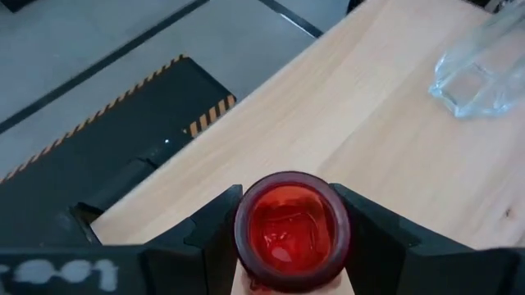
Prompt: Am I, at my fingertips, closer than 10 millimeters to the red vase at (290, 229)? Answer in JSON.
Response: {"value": false}

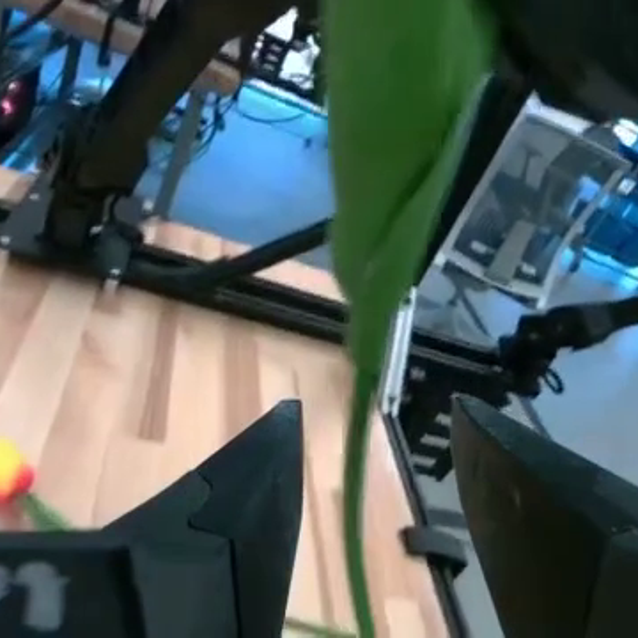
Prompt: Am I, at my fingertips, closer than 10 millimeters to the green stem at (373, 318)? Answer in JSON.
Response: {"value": false}

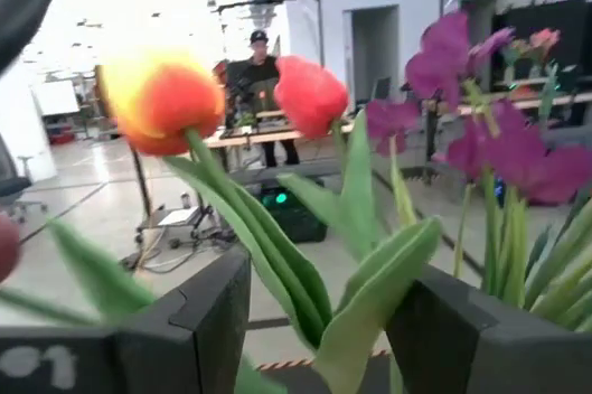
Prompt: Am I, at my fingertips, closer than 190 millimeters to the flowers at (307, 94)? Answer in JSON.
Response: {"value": true}

